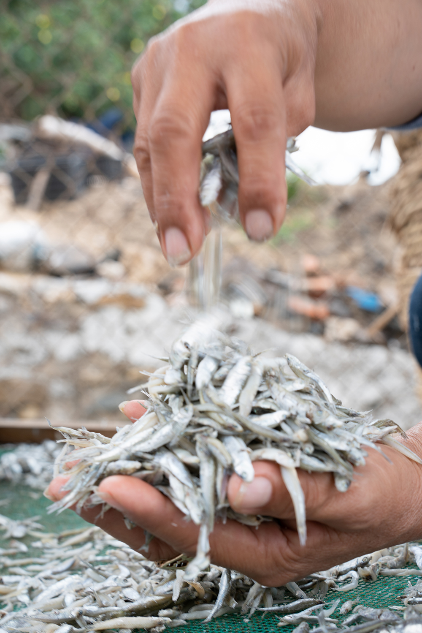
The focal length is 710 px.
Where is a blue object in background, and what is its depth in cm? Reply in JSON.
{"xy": [364, 299], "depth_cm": 275.1}
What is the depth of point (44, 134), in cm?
275.1
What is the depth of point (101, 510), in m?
0.923
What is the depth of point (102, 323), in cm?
234.4
